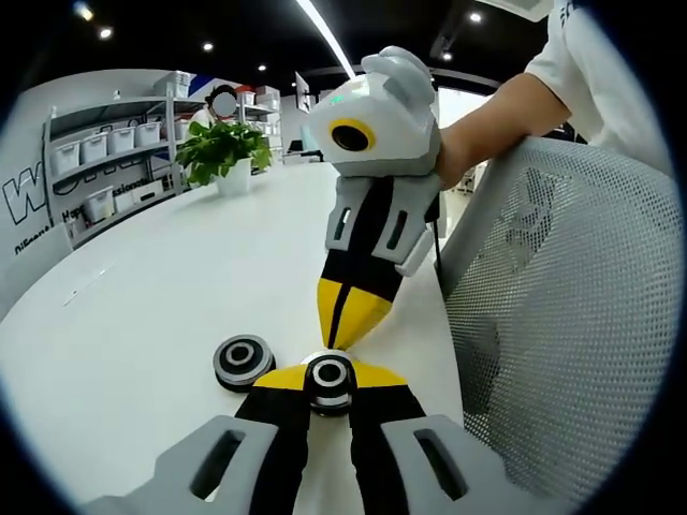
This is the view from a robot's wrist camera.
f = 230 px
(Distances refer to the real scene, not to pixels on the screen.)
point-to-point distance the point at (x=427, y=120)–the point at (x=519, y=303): 0.150 metres.
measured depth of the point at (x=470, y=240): 0.224 metres.
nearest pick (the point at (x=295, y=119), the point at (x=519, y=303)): The point at (x=519, y=303).
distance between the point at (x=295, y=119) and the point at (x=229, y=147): 5.165 metres.
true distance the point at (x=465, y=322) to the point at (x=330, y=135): 0.196 metres.
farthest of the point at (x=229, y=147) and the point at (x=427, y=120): The point at (x=229, y=147).
